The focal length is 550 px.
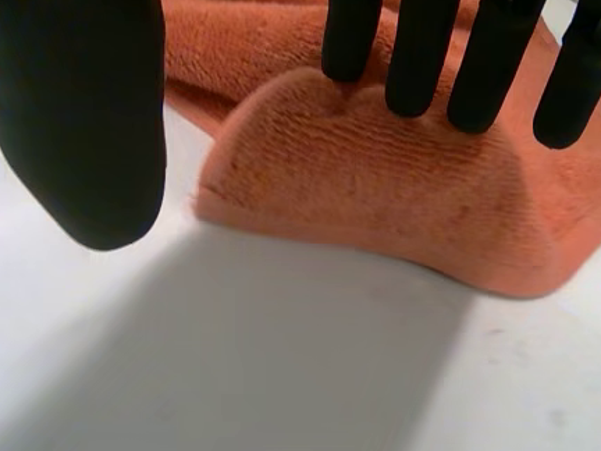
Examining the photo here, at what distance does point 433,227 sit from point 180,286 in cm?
8.8

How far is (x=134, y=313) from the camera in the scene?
0.15m

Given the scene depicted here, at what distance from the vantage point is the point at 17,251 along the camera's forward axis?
6.16 inches

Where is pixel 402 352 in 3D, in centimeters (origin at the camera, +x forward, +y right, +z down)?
(17.3, 3.3, 4.0)

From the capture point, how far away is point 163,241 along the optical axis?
0.17 meters

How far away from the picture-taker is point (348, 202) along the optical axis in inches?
7.21

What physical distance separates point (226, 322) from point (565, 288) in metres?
0.14

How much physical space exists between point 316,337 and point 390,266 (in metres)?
0.05

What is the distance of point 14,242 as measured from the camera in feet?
0.52

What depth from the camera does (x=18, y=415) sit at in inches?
5.17

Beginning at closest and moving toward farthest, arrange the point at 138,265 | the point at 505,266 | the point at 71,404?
the point at 71,404
the point at 138,265
the point at 505,266

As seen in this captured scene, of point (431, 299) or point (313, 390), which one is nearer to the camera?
point (313, 390)

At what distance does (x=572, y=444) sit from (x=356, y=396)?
2.90 inches

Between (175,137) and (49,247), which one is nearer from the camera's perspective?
(49,247)

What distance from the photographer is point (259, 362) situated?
155 millimetres

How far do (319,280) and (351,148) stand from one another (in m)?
0.04

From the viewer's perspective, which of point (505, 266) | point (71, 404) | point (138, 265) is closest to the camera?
point (71, 404)

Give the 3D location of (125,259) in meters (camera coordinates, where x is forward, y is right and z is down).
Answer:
(0.166, -0.051, 0.010)

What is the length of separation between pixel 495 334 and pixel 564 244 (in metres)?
0.07

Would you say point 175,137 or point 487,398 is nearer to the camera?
point 487,398

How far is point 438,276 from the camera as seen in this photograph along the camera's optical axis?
0.20 m

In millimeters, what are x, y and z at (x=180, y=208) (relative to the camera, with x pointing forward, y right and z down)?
(186, -39, -6)

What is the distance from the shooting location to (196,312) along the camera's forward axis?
6.29 inches
